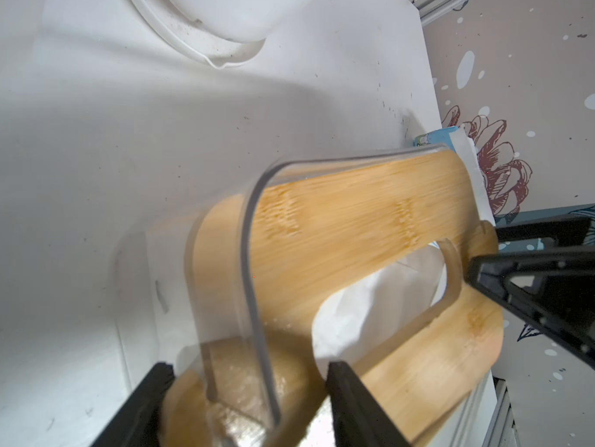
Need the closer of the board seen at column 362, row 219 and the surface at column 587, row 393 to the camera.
The board seen at column 362, row 219 sits closer.
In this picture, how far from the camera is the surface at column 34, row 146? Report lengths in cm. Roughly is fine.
Looks like 11 centimetres.
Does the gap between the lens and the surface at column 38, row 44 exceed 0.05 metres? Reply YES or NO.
YES
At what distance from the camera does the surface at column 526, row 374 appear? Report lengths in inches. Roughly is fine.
25 inches.
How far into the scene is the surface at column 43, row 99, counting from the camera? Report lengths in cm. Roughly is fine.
11 centimetres, roughly.
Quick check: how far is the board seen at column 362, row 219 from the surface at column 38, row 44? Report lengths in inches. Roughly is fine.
That's roughly 6 inches.
